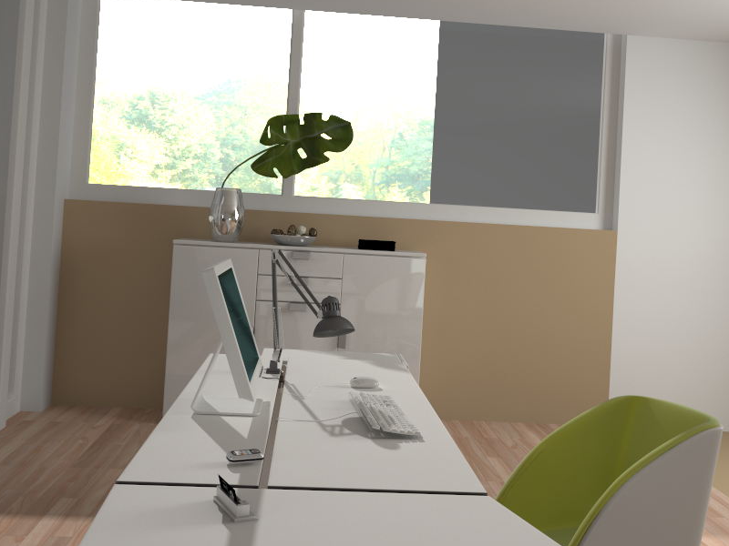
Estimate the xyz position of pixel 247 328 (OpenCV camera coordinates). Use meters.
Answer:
(-0.37, 0.17, 2.57)

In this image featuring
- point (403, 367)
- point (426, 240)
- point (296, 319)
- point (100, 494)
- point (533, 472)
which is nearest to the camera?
point (533, 472)

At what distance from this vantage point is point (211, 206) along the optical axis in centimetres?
489

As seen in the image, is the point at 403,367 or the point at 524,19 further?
the point at 524,19

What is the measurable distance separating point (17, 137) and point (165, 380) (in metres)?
1.63

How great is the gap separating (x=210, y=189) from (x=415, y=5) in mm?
1778

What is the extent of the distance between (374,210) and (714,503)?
2604 millimetres

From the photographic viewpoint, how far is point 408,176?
210 inches

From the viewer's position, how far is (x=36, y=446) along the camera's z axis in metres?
4.30

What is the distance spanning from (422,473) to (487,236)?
3.51 metres

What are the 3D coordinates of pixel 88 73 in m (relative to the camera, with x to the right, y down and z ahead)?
(-1.79, -1.30, 5.14)

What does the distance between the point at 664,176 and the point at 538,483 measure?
364 centimetres

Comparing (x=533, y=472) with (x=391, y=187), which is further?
(x=391, y=187)

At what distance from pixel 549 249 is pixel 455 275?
2.14 feet

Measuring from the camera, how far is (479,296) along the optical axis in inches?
209

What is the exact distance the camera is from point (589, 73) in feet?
17.6

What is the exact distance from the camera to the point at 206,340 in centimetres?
484

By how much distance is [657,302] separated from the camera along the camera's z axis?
213 inches

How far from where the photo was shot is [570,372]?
5.39 meters

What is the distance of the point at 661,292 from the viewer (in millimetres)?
5401

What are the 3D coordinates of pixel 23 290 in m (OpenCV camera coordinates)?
(-2.04, 0.10, 4.86)

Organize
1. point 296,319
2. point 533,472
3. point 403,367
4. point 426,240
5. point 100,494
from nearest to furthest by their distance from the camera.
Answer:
point 533,472, point 403,367, point 100,494, point 296,319, point 426,240

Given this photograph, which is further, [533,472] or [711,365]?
[711,365]
